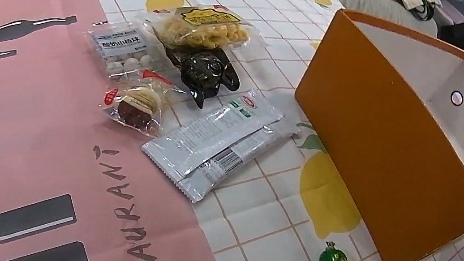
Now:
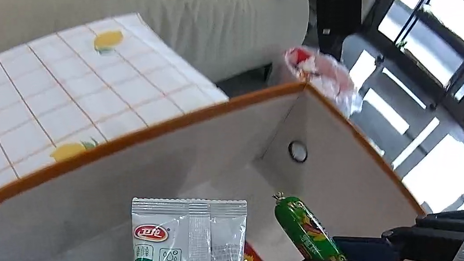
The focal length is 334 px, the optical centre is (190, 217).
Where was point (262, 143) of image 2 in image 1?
[436, 87]
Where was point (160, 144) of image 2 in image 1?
[413, 45]
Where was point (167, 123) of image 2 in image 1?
[421, 35]
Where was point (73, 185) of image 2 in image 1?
[381, 39]
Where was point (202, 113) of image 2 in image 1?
[432, 40]
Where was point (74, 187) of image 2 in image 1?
[379, 41]
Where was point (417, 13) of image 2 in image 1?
out of view
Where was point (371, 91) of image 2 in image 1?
out of view
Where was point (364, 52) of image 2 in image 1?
out of view
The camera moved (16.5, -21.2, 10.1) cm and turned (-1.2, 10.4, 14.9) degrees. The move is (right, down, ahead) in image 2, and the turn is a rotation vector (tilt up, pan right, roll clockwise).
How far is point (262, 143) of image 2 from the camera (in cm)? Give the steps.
In image 1: (436, 87)
Lens distortion: too large to triangulate
Depth by eye ~ 32.9 cm
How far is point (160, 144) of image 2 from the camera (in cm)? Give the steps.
In image 1: (413, 45)
Lens distortion: too large to triangulate
Depth by eye ~ 21.9 cm
